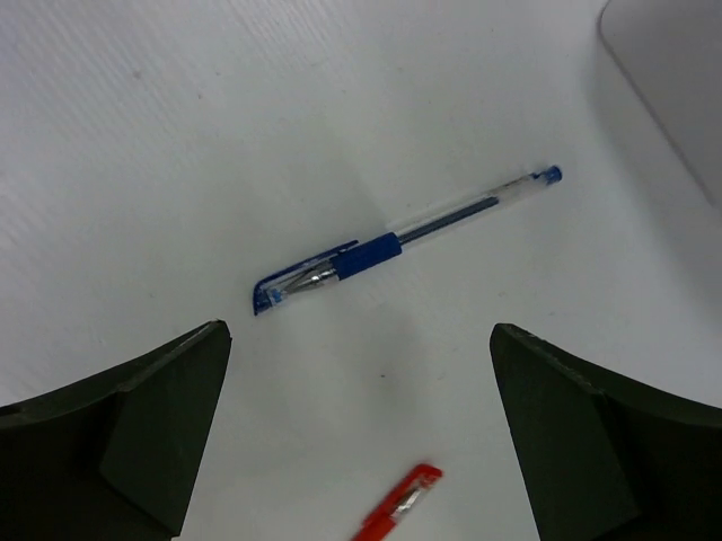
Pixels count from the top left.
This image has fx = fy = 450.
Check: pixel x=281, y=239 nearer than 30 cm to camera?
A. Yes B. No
A
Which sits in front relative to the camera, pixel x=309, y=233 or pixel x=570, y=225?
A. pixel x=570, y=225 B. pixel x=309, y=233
B
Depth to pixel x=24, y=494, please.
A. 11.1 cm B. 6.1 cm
B
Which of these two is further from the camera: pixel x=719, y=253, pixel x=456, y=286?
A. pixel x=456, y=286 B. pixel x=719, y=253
B
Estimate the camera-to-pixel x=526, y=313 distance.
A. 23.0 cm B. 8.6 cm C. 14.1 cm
A
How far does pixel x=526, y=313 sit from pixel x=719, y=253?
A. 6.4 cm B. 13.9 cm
B
